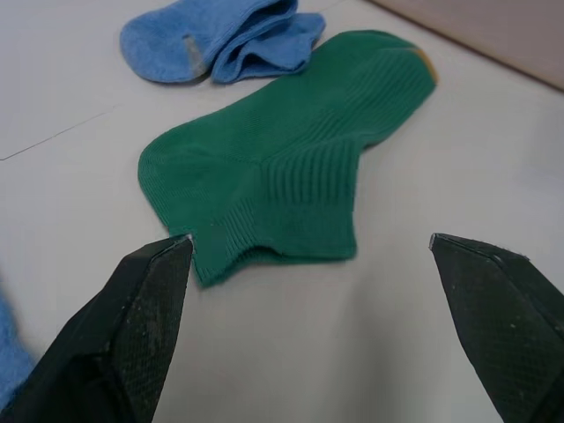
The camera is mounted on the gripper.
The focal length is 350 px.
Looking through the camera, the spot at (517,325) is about 0.064 m away.
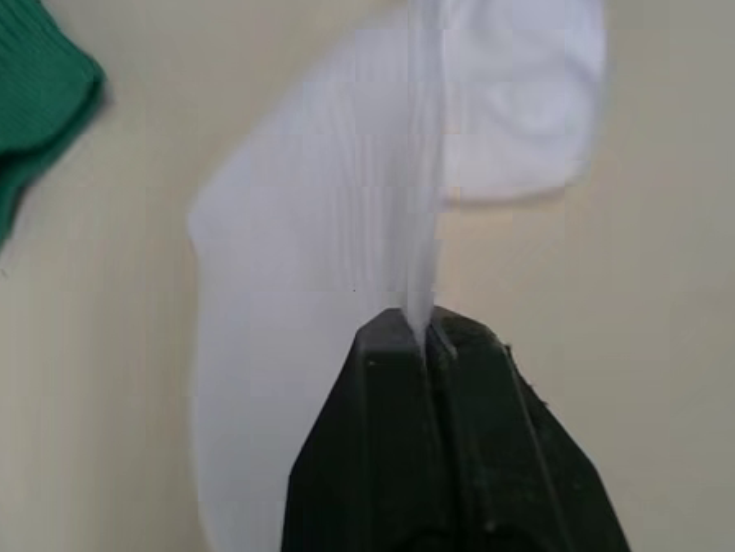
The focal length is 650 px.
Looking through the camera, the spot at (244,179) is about 0.161 m away.
